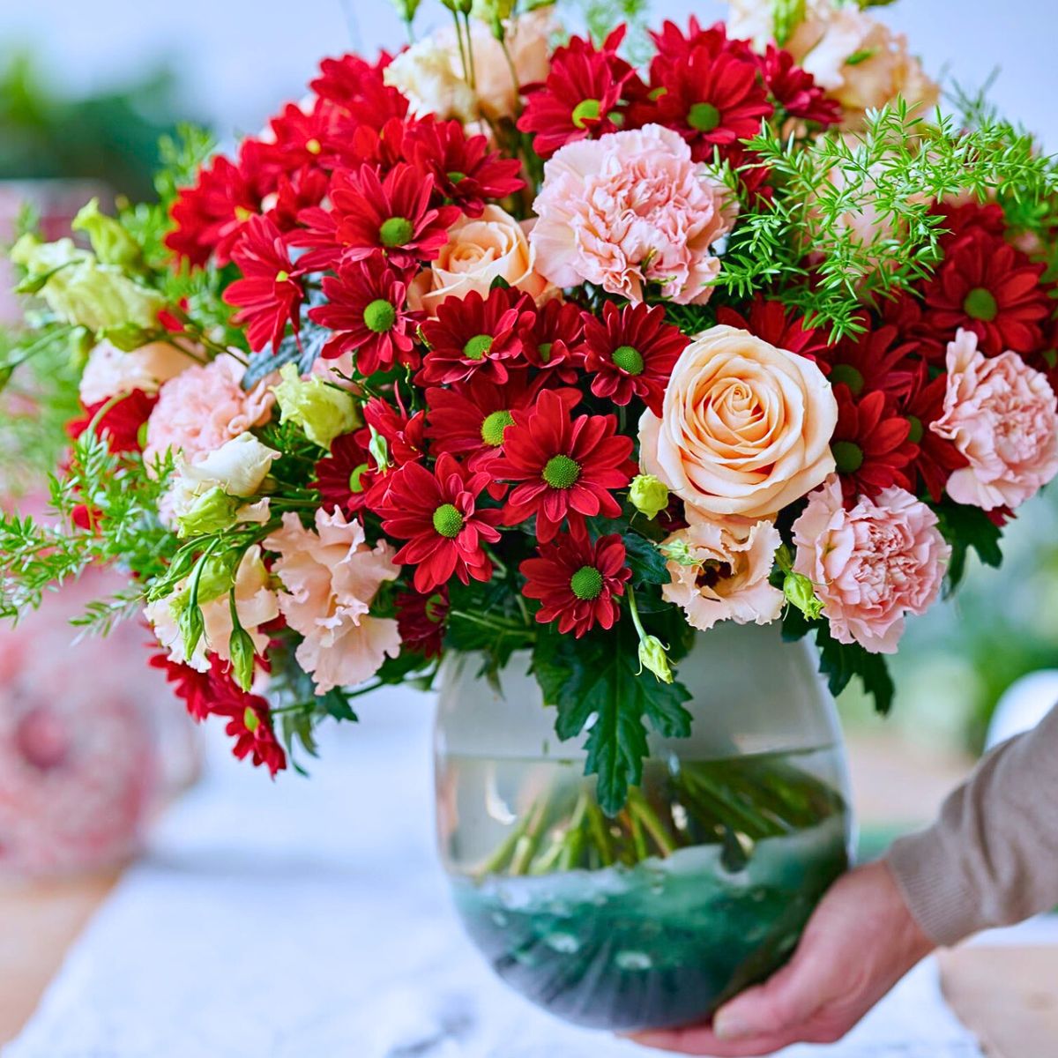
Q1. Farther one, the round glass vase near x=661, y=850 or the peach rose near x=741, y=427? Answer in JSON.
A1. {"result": "round glass vase"}

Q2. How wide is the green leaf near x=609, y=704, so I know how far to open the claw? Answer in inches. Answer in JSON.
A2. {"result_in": 2.0}

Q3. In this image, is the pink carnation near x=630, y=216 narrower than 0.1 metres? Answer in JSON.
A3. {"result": true}

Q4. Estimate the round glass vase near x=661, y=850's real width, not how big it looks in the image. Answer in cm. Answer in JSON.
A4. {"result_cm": 16.8}

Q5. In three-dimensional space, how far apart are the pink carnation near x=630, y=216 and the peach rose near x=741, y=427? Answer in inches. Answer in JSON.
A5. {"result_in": 3.4}

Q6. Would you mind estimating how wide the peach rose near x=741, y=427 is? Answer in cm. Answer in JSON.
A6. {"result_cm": 6.9}

